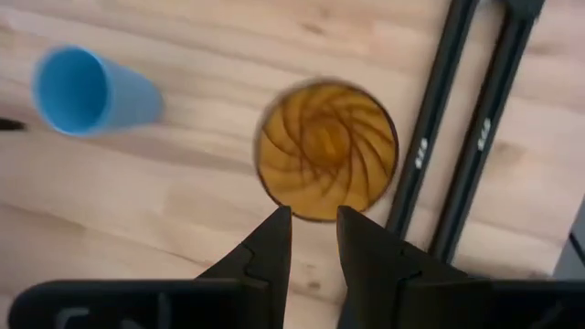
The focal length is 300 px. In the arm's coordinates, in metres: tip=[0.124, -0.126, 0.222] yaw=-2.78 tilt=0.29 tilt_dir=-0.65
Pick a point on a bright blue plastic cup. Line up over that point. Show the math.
Bright blue plastic cup: pixel (96, 99)
Spot straight below the gripper: (331, 158)
Error right in the image ~ -0.258 m
Error up in the image ~ 0.066 m
Image right, in the arm's axes = (cos(yaw), sin(yaw)) = (cos(-2.78), sin(-2.78)) = (-0.935, -0.354)
Image up, in the arm's axes = (-sin(yaw), cos(yaw)) = (0.354, -0.935)
Move = error right * image right + error up * image up = -0.258 * (-0.935, -0.354) + 0.066 * (0.354, -0.935) = (0.265, 0.030) m
New position = tip + move = (0.124, -0.126) + (0.265, 0.030) = (0.389, -0.096) m
Length of the move = sqrt(0.265**2 + 0.030**2) = 0.267 m
Lined up before the move (within 0.02 m)? 0.267 >= 0.02, so no
